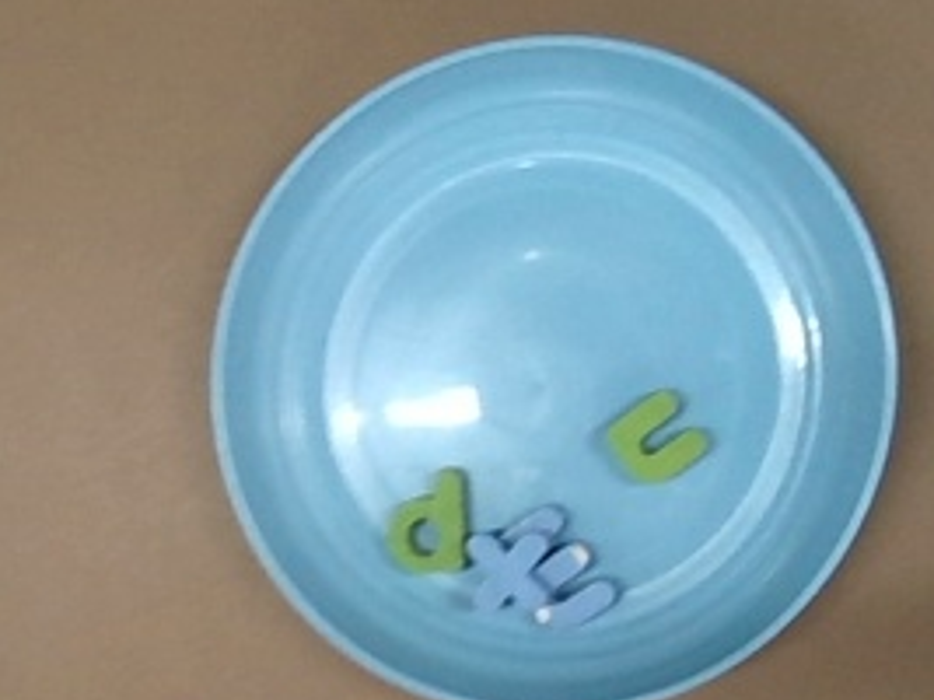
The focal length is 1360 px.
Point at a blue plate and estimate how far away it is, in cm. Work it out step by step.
Pixel: (550, 229)
Edge pixels: (215, 378), (893, 378)
Span in the image = 893 - 215 = 678 px
Physical span ~ 19.8 cm
Distance from the camera = focal length * physical span / span in the image = 1360 * 19.8 / 678 = 39.7 cm
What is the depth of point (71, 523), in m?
0.462
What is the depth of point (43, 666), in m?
0.470
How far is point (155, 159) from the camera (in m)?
0.445
